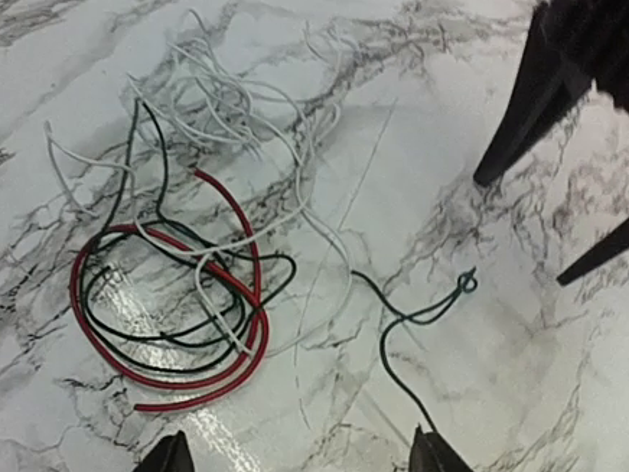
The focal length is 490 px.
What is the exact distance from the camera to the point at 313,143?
278 mm

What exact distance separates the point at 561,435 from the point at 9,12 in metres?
0.454

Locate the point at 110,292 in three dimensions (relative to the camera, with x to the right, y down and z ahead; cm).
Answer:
(-9.6, 2.7, 21.5)

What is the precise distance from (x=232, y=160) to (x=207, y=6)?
0.464 ft

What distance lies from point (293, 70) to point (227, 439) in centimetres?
22.5

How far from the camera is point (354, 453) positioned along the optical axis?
0.204 metres

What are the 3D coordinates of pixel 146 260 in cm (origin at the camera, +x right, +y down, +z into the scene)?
(-8.1, 1.2, 22.7)

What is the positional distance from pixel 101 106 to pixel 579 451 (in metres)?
0.334

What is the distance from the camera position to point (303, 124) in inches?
11.15

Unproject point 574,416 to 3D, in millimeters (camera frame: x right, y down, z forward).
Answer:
(143, 100, 230)

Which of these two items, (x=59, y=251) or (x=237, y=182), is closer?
(x=59, y=251)

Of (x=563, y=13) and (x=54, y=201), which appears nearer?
(x=563, y=13)

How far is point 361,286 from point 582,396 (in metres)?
0.142

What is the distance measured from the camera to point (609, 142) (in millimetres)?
342

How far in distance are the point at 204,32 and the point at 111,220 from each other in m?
0.153

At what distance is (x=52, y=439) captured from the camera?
0.587 ft

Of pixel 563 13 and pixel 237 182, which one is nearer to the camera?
pixel 563 13

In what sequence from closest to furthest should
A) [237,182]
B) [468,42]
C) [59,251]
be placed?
[59,251] < [237,182] < [468,42]

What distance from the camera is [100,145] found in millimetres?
250

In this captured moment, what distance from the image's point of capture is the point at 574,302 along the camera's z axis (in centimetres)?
26.3

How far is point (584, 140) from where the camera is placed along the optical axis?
33.4cm

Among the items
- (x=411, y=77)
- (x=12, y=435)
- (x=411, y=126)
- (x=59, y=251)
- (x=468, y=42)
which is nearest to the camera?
(x=12, y=435)

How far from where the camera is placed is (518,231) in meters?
0.278
